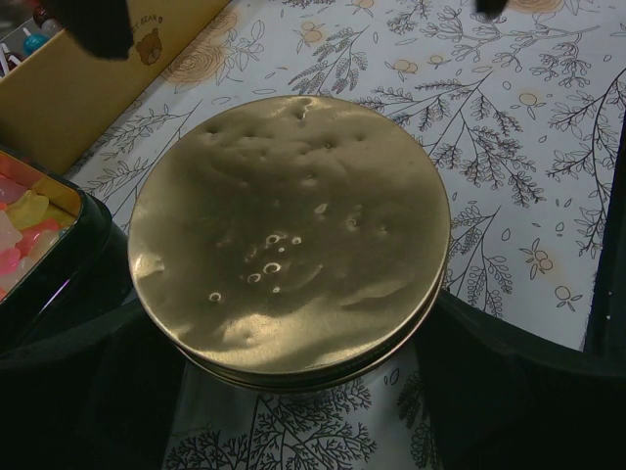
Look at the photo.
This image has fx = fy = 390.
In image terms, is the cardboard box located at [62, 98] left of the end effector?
Yes
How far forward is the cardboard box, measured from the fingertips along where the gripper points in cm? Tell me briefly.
8.4 cm from the fingertips.
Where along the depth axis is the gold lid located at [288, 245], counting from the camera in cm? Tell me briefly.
The gold lid located at [288, 245] sits about 9.0 cm away.
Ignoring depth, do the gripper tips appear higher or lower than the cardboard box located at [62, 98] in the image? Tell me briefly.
The gripper tips are lower in the image.
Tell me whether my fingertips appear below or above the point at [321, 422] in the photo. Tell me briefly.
In the photo, the fingertips are above the point at [321, 422].
